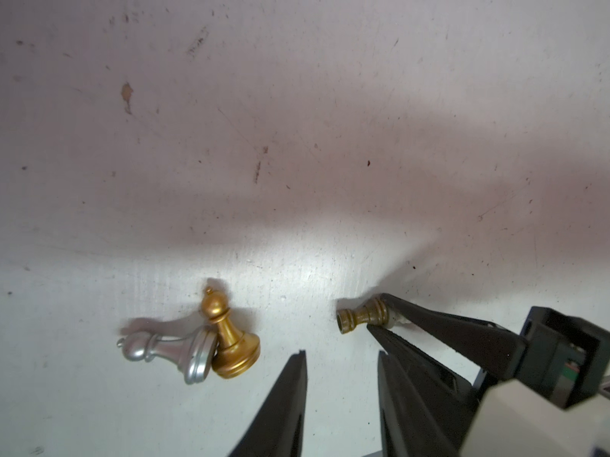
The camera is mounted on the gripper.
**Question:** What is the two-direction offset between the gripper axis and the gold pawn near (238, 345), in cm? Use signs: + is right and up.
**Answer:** -5.3, -2.4

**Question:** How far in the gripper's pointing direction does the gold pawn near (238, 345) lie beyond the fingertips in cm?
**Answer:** 3.0

